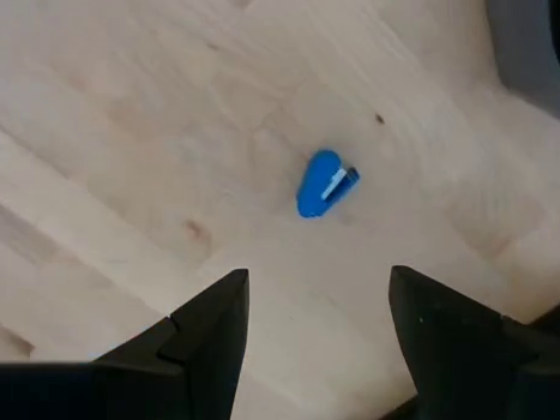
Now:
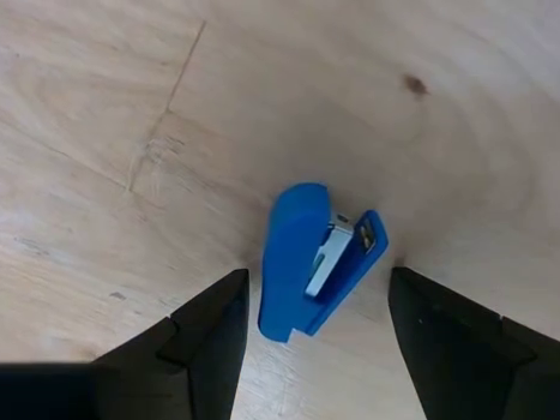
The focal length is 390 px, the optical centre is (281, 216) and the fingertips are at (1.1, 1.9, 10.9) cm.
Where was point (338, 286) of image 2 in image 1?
[337, 192]
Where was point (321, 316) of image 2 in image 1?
[326, 208]
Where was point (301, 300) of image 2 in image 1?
[319, 200]
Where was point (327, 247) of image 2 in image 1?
[335, 177]
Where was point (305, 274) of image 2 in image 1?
[322, 188]
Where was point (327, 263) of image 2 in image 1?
[333, 184]
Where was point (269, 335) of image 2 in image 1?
[301, 210]
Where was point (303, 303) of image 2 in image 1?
[319, 201]
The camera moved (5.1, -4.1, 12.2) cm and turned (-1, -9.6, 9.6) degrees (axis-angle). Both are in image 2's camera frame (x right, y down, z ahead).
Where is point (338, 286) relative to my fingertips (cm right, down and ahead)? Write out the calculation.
In image 1: (337, 192)
Lens distortion: small
Without the rotation = (337, 192) rotated by (1, 9.6, -9.6) degrees = (400, 169)
Shift in y = 169 - 286 = -117 px
Pixels from centre = 169 - 216 = -47 px
Depth = (focal length * move down - pixels from centre * move ahead) / shift = (390 * (-4.1) - (-47) * 12.2) / (-117) = (-1599 - (-573.4)) / (-117) = -1025.6 / (-117) = 8.8 cm
Right of the camera = (x - centre x) * depth / focal length = (338 - 281) * 8.8 / 390 = 1.3 cm
Down from the camera = (y - centre y) * depth / focal length = (286 - 216) * 8.8 / 390 = 1.6 cm
From the fingertips = (right, down, depth) - fingertips = (1.3, 1.6, 8.8) - (1.1, 1.9, 10.9) = (0.2, -0.3, -2.1) cm
Between the fingers? yes
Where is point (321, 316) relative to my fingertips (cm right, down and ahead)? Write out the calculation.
In image 1: (326, 208)
Lens distortion: small
Without the rotation = (326, 208) rotated by (1, 9.6, -9.6) degrees = (391, 188)
Shift in y = 188 - 316 = -128 px
Pixels from centre = 188 - 216 = -28 px
Depth = (focal length * move down - pixels from centre * move ahead) / shift = (390 * (-4.1) - (-28) * 12.2) / (-128) = (-1599 - (-341.6)) / (-128) = -1257.4 / (-128) = 9.8 cm
Right of the camera = (x - centre x) * depth / focal length = (321 - 281) * 9.8 / 390 = 1.0 cm
Down from the camera = (y - centre y) * depth / focal length = (316 - 216) * 9.8 / 390 = 2.5 cm
From the fingertips = (right, down, depth) - fingertips = (1.0, 2.5, 9.8) - (1.1, 1.9, 10.9) = (-0.1, 0.6, -1.1) cm
Between the fingers? yes
